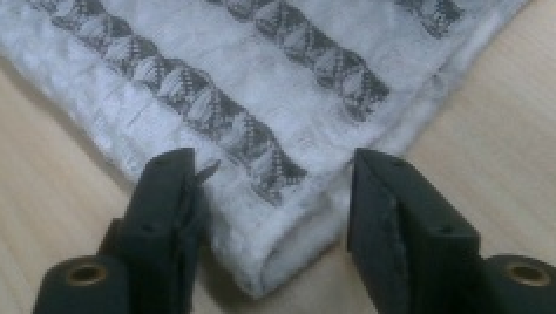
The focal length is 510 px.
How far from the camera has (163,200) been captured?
77mm

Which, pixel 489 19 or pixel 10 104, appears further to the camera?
pixel 489 19

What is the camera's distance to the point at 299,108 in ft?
0.40

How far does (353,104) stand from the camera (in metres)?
0.13

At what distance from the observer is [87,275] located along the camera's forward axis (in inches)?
2.55

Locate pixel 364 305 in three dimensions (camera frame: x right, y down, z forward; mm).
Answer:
(18, 32, 113)

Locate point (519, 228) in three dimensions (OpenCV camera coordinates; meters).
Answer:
(0.056, 0.017, 0.125)

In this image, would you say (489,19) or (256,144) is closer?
(256,144)

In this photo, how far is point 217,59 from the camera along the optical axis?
12.8cm

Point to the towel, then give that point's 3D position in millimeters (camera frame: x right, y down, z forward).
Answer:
(200, 26), at (-21, -35, 134)

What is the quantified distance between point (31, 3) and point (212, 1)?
5.1 centimetres

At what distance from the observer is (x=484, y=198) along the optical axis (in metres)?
0.13

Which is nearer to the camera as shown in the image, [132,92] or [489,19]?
[132,92]

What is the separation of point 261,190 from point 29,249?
5.4 centimetres

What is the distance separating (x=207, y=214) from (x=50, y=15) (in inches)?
3.15

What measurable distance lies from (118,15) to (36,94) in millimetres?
31

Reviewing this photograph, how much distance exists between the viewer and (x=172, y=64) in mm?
127

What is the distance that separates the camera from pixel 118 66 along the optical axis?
0.13 metres
